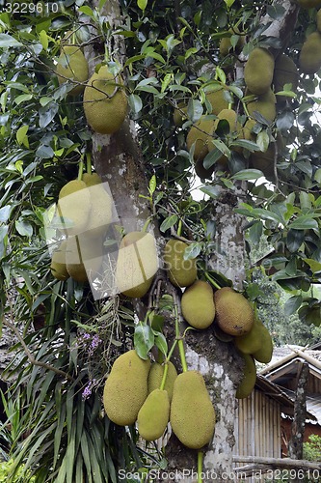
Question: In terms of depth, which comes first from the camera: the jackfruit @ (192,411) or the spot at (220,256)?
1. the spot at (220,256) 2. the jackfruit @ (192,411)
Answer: 2

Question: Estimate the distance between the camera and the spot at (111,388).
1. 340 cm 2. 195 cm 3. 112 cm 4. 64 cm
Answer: 1

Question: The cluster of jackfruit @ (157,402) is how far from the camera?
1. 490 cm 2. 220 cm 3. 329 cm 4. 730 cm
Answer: 3

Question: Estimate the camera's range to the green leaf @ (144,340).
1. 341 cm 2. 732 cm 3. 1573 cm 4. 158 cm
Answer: 1

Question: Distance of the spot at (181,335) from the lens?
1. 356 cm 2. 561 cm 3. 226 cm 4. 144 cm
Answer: 1

